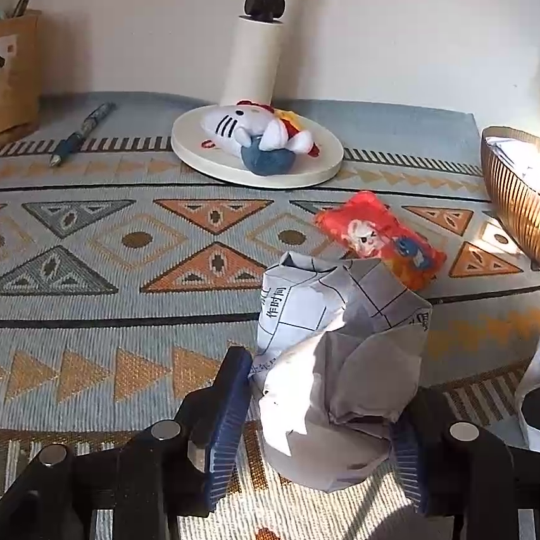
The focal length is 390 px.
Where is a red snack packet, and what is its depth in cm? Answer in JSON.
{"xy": [364, 224], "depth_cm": 24.9}
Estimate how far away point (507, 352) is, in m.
0.217
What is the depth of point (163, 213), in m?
0.246
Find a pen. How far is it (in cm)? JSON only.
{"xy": [71, 144], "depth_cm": 27.8}
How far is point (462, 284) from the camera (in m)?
0.262
